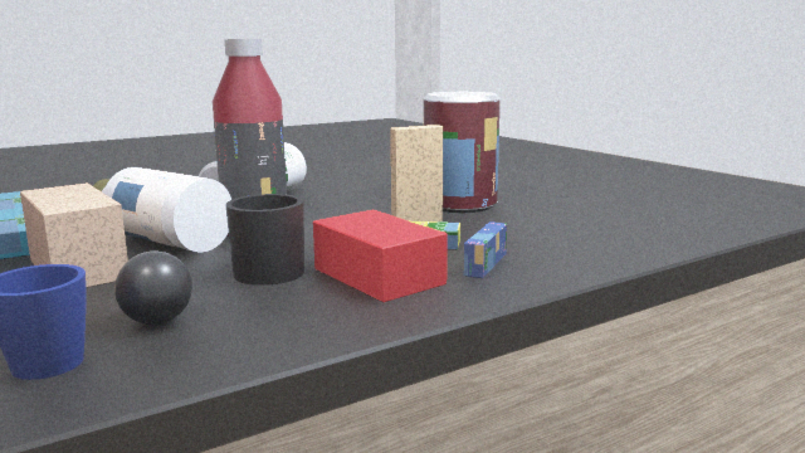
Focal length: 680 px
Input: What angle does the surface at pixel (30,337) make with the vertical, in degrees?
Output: Approx. 8 degrees
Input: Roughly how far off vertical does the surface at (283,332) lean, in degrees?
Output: Approx. 90 degrees
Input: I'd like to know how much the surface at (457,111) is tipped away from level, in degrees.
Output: Approx. 90 degrees
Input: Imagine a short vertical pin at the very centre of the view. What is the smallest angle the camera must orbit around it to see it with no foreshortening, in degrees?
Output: Approx. 15 degrees
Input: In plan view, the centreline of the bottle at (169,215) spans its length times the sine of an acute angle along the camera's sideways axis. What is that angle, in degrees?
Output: Approx. 55 degrees
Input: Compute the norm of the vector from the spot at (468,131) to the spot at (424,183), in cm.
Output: Approx. 6.9 cm
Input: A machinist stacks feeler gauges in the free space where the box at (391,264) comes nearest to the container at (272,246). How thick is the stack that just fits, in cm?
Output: Approx. 0.6 cm
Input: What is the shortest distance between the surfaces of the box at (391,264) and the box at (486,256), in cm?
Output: Approx. 2.0 cm
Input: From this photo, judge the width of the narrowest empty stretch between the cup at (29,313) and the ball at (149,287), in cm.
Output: Approx. 2.4 cm
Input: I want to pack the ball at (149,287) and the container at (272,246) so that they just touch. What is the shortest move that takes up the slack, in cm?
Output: Approx. 5.2 cm
